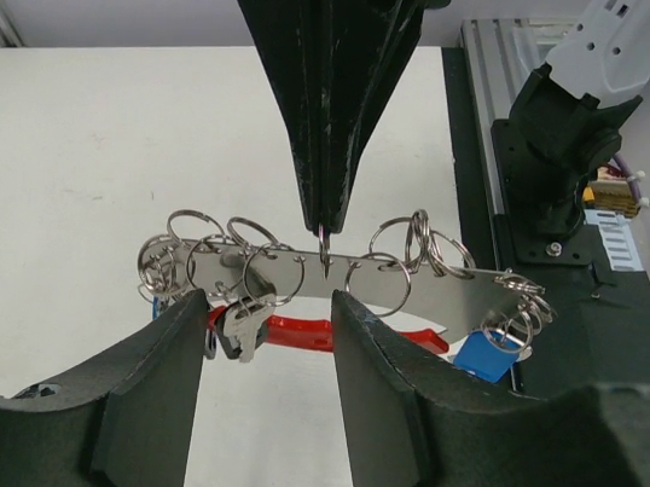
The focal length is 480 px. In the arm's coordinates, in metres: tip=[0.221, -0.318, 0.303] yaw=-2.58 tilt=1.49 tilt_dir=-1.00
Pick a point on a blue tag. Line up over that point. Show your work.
Blue tag: at (480, 357)
Going straight down, the gripper lands at: (300, 467)
Error right in the picture ~ 0.087 m
Error up in the picture ~ 0.009 m
Picture right, in the arm's axes = (cos(yaw), sin(yaw)) = (cos(-2.58), sin(-2.58)) = (-0.846, -0.533)
Picture up, in the arm's axes = (-sin(yaw), cos(yaw)) = (0.533, -0.846)
Move = error right * picture right + error up * picture up = 0.087 * (-0.846, -0.533) + 0.009 * (0.533, -0.846) = (-0.069, -0.054) m
Goal = tip + move = (0.221, -0.318) + (-0.069, -0.054) = (0.152, -0.372) m
Length of the move = sqrt((-0.069)**2 + (-0.054)**2) = 0.088 m
Lined up before moving (within 0.02 m)? 0.088 >= 0.02, so no
